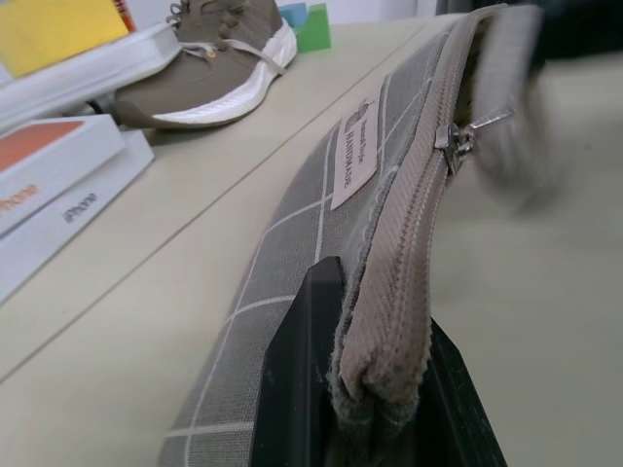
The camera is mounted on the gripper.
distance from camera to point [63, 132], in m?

approx. 0.255 m

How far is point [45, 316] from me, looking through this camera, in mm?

approx. 194 mm

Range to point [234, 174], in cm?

approx. 27.0 cm

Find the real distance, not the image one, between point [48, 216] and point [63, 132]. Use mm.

approx. 60 mm

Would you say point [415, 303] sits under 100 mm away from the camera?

yes

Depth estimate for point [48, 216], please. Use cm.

approx. 23.6 cm

